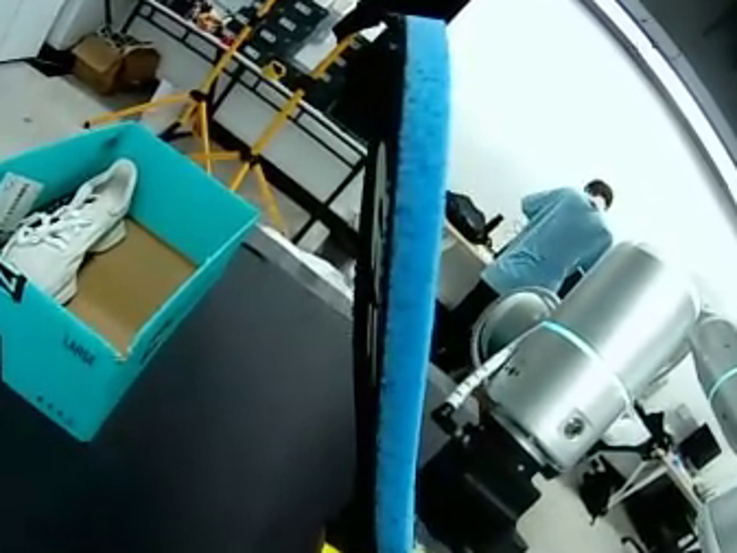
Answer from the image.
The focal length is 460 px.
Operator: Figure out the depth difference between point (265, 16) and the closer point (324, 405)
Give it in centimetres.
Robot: 162.6
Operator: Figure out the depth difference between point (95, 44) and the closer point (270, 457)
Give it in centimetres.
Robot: 183.8
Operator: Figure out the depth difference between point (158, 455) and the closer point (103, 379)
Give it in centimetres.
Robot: 10.3
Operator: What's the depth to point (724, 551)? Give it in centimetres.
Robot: 33.6
